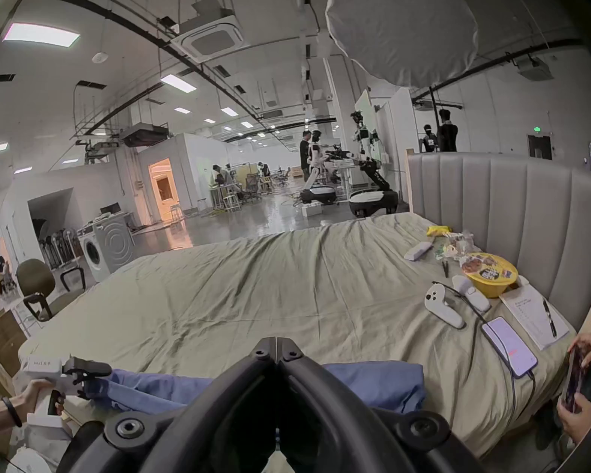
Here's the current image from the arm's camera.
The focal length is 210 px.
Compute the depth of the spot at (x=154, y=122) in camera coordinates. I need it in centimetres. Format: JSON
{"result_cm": 577}
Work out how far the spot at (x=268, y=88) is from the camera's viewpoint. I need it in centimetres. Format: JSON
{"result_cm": 672}
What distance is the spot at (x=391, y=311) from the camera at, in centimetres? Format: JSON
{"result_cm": 47}
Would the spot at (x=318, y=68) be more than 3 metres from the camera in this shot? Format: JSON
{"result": true}
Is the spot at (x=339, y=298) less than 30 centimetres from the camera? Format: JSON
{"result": false}
